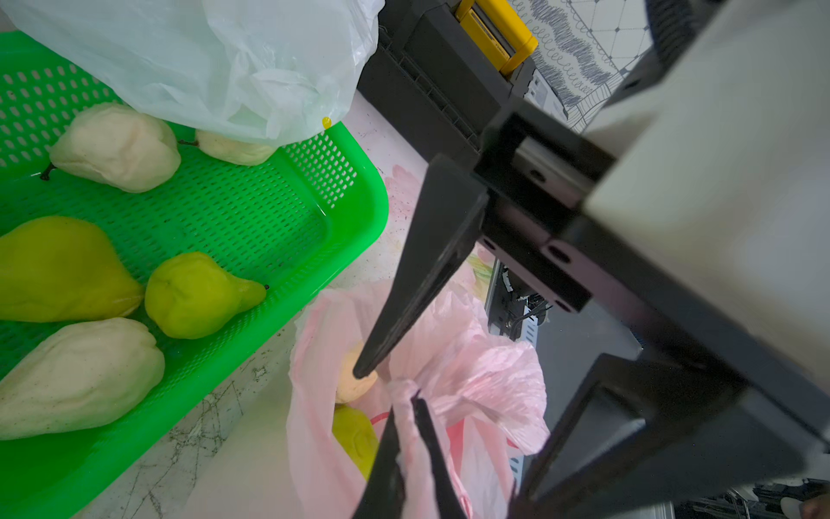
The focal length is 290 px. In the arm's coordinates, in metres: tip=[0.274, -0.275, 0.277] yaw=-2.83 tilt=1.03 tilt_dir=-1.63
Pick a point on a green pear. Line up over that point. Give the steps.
Green pear: at (354, 438)
Spot straight below the gripper: (276, 410)
Gap right in the image ~ 0.065 m
Gap up in the image ~ -0.023 m
Image right, in the arm's axes = (cos(yaw), sin(yaw)) = (cos(-2.83), sin(-2.83)) = (-0.952, -0.307)
Image up, in the arm's axes = (-sin(yaw), cos(yaw)) = (0.307, -0.952)
Move = gap right * image right + gap up * image up = 0.065 * (-0.952, -0.307) + (-0.023) * (0.307, -0.952) = (-0.069, 0.002) m
New position = tip + move = (0.274, -0.275) + (-0.069, 0.002) = (0.205, -0.273) m
Distance to move = sqrt((-0.069)**2 + 0.002**2) = 0.069 m
Lined up before the move (within 0.02 m)? 0.069 >= 0.02, so no
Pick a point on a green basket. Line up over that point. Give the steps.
Green basket: at (269, 215)
Spot straight below the gripper: (276, 410)
Gap right in the image ~ -0.047 m
Gap up in the image ~ 0.198 m
Image right, in the arm's axes = (cos(yaw), sin(yaw)) = (cos(-2.83), sin(-2.83)) = (-0.952, -0.307)
Image up, in the arm's axes = (-sin(yaw), cos(yaw)) = (0.307, -0.952)
Move = gap right * image right + gap up * image up = -0.047 * (-0.952, -0.307) + 0.198 * (0.307, -0.952) = (0.106, -0.174) m
New position = tip + move = (0.274, -0.275) + (0.106, -0.174) = (0.380, -0.449) m
Distance to move = sqrt(0.106**2 + (-0.174)**2) = 0.204 m
Lined up before the move (within 0.02 m)? 0.204 >= 0.02, so no
